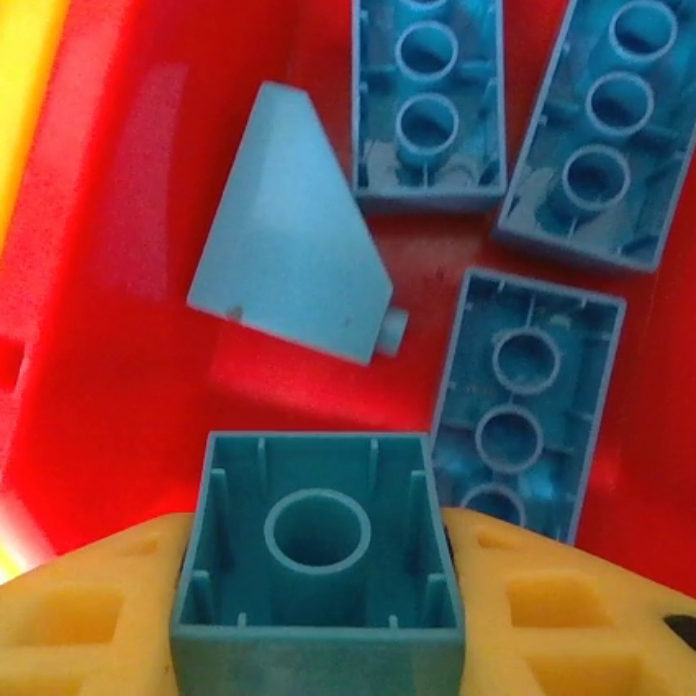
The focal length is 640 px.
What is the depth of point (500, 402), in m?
0.13
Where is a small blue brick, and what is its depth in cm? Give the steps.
Location: (318, 588)
Endpoints: (184, 564), (451, 564)
Size in pixels = 451 - 184 = 267 px
Actual size ≈ 3.0 cm
Distance from the camera = focal length × actual size / size in pixels = 640 × 3.0 / 267 = 7.2 cm
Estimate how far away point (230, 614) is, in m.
0.06
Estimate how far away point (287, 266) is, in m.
0.13
